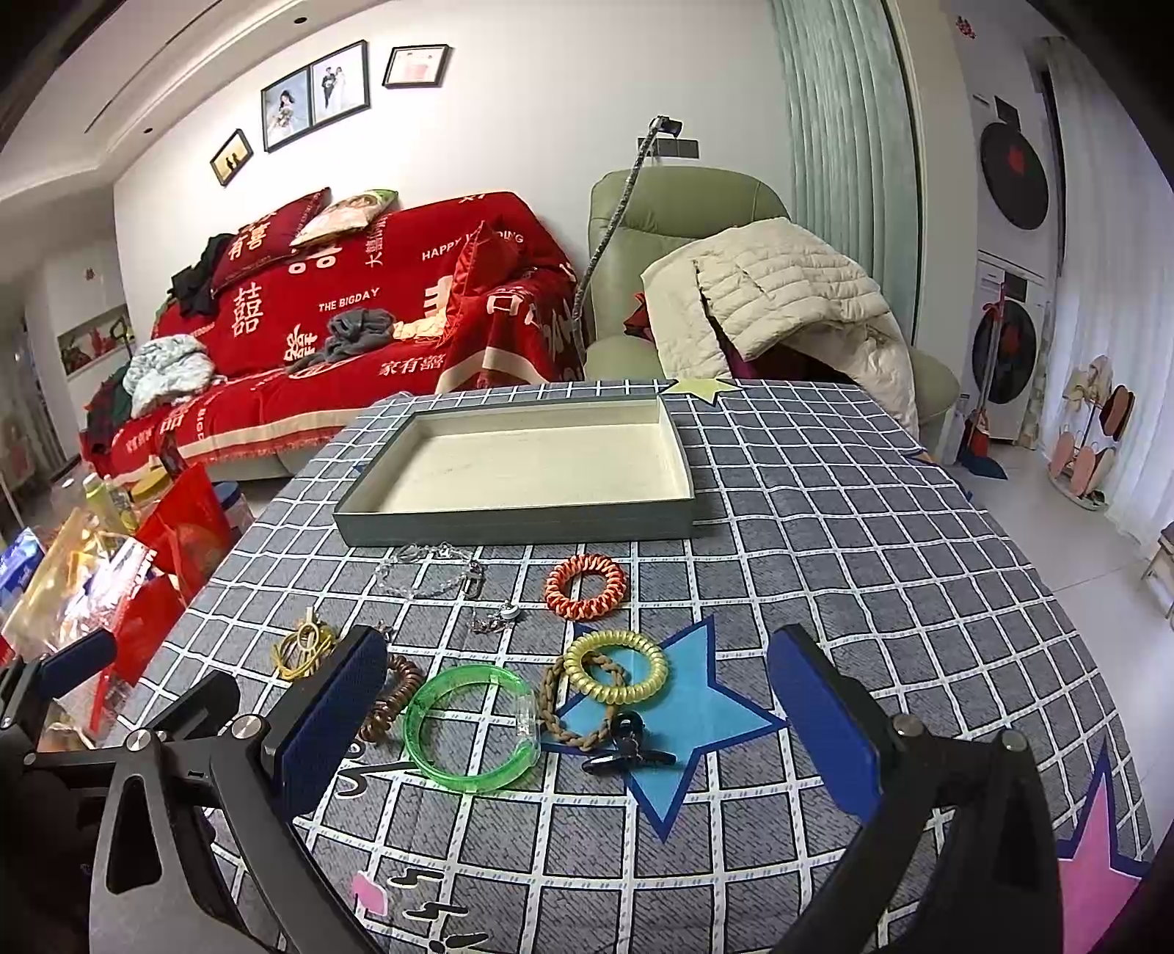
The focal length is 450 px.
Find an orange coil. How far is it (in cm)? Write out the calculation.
Location: (580, 610)
Endpoints: (544, 587), (626, 587)
Size in the image = 626 − 544 = 82 px
Physical size ≈ 5.2 cm
Distance = focal length × physical size ÷ size in the image = 450 × 5.2 ÷ 82 = 28.5 cm
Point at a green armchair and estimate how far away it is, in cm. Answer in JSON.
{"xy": [679, 207], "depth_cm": 121.5}
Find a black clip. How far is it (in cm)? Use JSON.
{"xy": [629, 753], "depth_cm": 18.3}
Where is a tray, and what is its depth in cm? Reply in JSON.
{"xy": [580, 468], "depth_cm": 42.8}
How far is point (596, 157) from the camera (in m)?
1.480
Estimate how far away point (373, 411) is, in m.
0.622
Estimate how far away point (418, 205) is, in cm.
162.0
